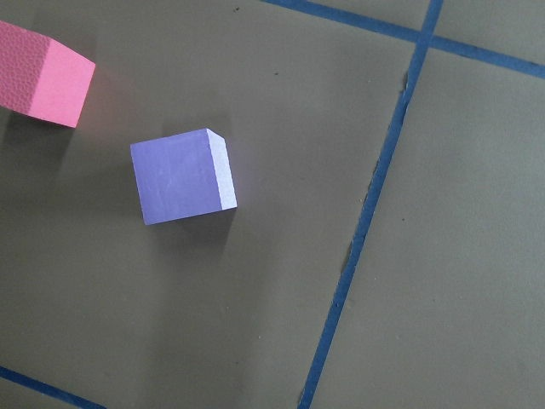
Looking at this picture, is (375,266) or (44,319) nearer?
(375,266)

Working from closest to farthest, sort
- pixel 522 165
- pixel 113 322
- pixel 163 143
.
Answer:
pixel 163 143, pixel 522 165, pixel 113 322

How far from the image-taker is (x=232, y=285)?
346 mm

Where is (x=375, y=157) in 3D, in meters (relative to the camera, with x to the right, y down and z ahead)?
(0.085, -0.039, 0.330)

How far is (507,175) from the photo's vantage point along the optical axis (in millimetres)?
321

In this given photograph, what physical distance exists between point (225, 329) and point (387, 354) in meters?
0.14

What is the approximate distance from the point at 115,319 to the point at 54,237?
0.310ft

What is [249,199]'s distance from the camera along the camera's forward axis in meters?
0.34

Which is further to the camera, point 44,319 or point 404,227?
point 44,319

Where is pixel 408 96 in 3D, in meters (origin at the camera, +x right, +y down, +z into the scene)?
(0.111, -0.088, 0.326)

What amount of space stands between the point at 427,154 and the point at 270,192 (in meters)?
0.13

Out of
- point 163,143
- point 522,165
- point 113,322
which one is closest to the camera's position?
point 163,143

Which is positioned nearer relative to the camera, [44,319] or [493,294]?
[493,294]

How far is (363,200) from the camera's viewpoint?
1.091 ft

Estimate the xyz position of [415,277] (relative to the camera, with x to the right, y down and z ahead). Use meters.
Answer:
(0.120, 0.062, 0.331)

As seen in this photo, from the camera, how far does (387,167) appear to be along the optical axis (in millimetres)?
330

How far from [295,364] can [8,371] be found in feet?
0.89

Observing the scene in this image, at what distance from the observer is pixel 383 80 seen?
0.33 m

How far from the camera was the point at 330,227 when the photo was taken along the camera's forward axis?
336 millimetres

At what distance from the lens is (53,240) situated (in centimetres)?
36.1

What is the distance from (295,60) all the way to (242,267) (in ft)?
0.60

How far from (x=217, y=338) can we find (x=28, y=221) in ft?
0.67

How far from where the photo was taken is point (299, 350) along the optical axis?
343mm
